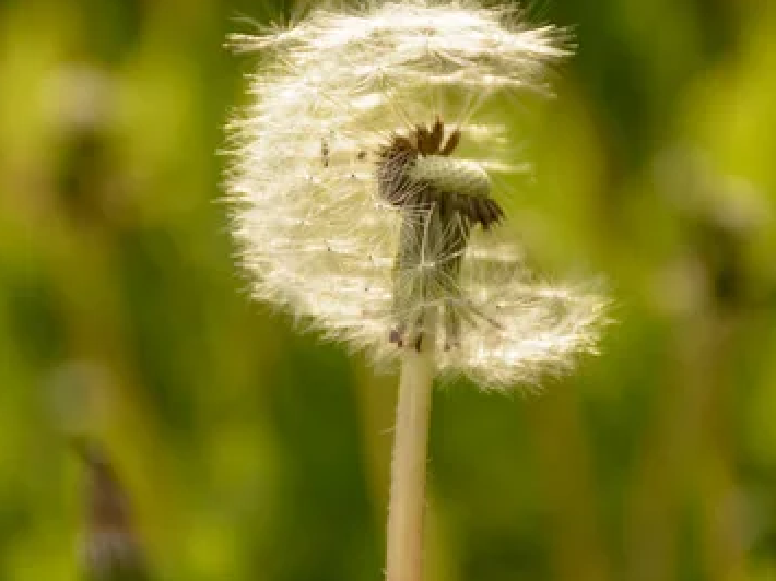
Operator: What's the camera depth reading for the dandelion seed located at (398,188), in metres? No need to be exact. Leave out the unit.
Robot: 0.29
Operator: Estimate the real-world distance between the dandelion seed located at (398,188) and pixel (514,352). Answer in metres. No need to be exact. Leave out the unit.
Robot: 0.02
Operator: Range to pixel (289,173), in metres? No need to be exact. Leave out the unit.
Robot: 0.31
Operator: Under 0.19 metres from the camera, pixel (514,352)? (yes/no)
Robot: no
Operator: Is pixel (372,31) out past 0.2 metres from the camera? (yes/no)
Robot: yes
